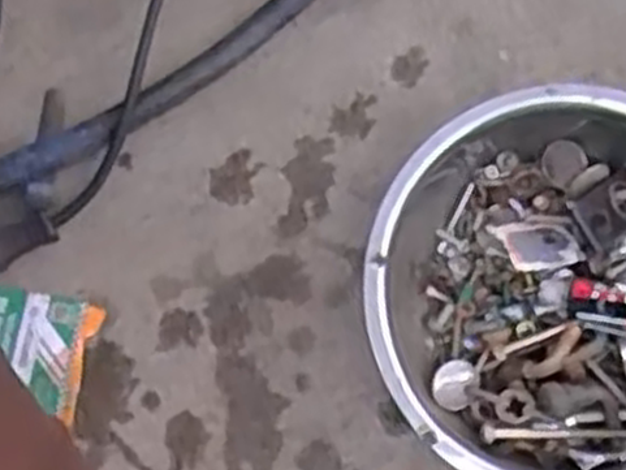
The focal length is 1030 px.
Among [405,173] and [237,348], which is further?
[237,348]

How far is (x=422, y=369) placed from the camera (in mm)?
513

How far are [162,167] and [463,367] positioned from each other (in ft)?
0.624

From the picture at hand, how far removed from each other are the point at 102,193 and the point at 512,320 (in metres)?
0.221

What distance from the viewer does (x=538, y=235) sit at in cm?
49.9

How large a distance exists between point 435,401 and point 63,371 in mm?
189

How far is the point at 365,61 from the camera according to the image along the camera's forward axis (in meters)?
0.558

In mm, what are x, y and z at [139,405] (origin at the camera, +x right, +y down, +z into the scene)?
(-87, 86, 525)

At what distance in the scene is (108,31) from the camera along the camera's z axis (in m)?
0.560

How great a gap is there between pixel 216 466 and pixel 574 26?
30.2cm

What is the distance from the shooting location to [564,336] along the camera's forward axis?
48.5 cm

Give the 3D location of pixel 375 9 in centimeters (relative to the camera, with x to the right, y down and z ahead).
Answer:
(3.4, -12.2, 56.2)

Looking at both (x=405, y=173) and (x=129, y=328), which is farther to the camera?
(x=129, y=328)

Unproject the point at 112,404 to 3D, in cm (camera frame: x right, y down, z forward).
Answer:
(-10.1, 8.5, 52.5)

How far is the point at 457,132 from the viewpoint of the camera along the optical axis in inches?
18.70

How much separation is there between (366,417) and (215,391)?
78mm

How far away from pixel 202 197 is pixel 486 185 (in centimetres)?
14.7

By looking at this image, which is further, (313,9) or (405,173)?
(313,9)

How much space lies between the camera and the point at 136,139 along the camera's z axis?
55.0 centimetres

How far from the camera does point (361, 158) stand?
0.549 metres

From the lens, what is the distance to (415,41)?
1.834ft
